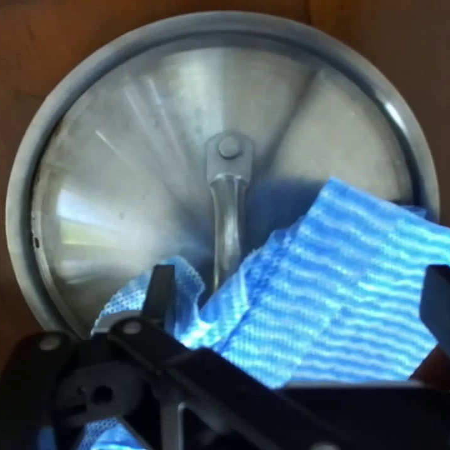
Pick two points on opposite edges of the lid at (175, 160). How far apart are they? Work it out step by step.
Real size ≈ 17.4 cm
Edges: (6, 216), (395, 88)
Size in pixels = √((395 − 6)² + (216 − 88)²) = 410 px
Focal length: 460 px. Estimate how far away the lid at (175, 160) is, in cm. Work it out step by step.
Depth = focal length × real size ÷ size in pixels = 460 × 17.4 ÷ 410 = 19.5 cm
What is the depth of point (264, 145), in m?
0.194
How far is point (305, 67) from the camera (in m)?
0.183
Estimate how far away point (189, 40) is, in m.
0.181
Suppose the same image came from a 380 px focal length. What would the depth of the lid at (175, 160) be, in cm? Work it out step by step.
Depth = focal length × real size ÷ size in pixels = 380 × 17.4 ÷ 410 = 16.1 cm
